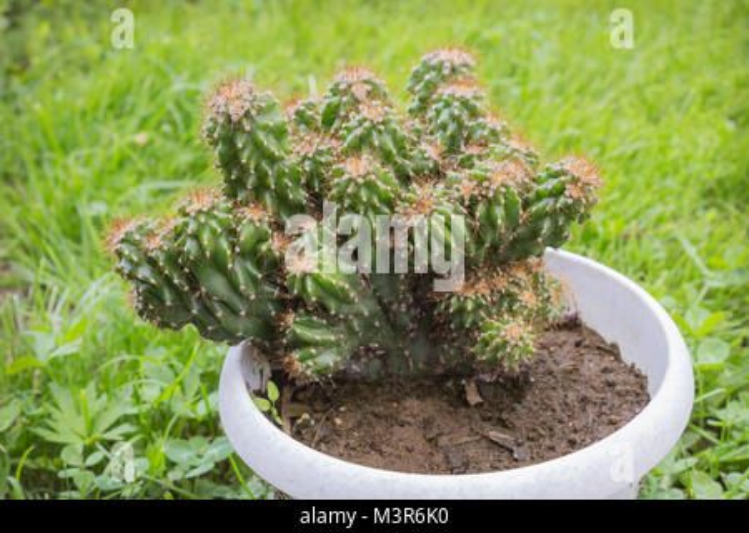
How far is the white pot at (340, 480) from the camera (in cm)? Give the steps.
Opposite edges: (220, 372), (693, 372)
True span ≈ 21.3 cm
Span in the image = 693 - 220 = 473 px
Focal length ≈ 1460 px
Distance = focal length * true span / span in the image = 1460 * 21.3 / 473 = 65.7 cm
